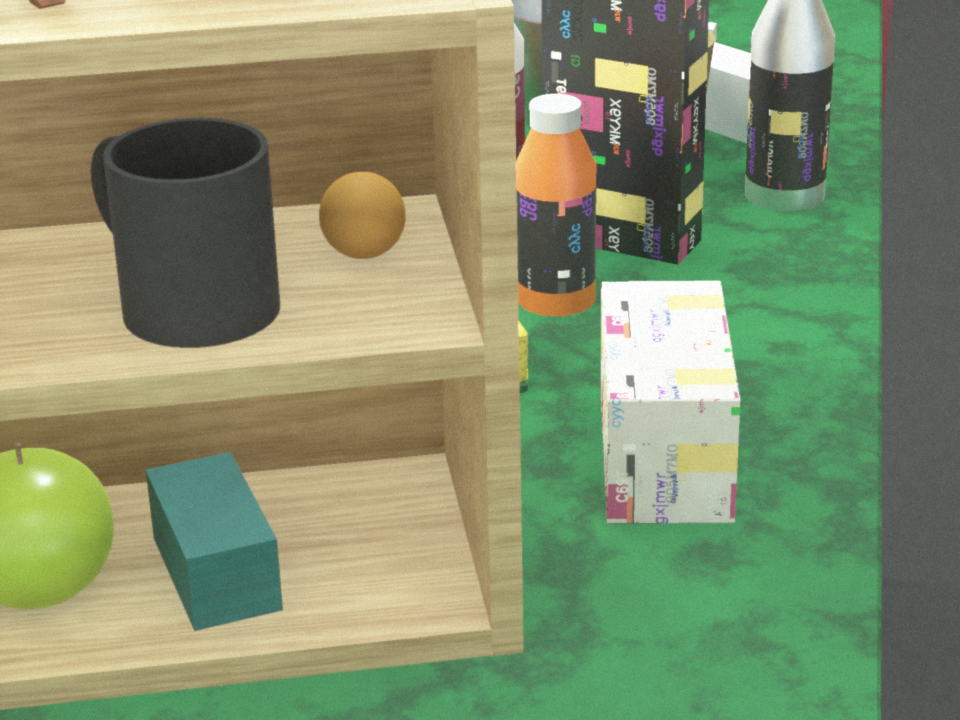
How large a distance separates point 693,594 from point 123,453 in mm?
299

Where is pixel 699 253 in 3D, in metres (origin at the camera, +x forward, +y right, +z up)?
(1.321, 0.140, 0.068)

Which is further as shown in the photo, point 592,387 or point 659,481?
point 592,387

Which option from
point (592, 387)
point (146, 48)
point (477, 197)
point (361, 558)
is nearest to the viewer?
point (146, 48)

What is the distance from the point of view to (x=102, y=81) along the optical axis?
37.86 inches

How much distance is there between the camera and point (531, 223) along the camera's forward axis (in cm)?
122.6

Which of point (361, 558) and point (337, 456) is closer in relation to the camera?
point (361, 558)

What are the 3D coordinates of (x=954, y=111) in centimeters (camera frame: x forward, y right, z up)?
(315.5, 72.4, 37.9)

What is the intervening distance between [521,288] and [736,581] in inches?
12.18

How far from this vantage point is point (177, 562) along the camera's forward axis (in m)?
0.963

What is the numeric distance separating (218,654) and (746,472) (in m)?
0.310

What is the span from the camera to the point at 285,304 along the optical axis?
91.5 centimetres

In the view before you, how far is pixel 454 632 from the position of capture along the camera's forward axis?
3.115 ft

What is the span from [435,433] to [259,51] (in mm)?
327

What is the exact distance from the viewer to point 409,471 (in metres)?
1.072

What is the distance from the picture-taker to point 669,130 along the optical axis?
1266mm

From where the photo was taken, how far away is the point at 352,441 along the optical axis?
3.527 ft
